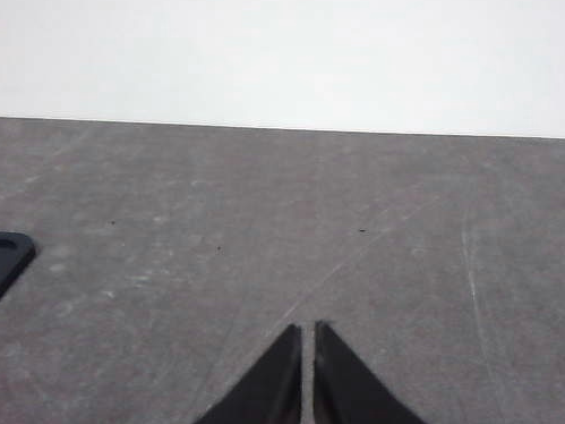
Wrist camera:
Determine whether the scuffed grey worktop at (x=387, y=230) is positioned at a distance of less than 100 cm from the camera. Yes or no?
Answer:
yes
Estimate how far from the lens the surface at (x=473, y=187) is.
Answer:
56.8 cm
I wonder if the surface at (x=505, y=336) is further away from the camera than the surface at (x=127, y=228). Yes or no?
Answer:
no
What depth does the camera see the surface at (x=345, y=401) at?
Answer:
8.6 cm
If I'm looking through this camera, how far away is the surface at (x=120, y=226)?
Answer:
46.7 cm
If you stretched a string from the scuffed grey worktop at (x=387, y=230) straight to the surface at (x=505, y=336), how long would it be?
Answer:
15.5 cm
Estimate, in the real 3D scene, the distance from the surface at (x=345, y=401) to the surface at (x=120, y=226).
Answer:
41.2 cm
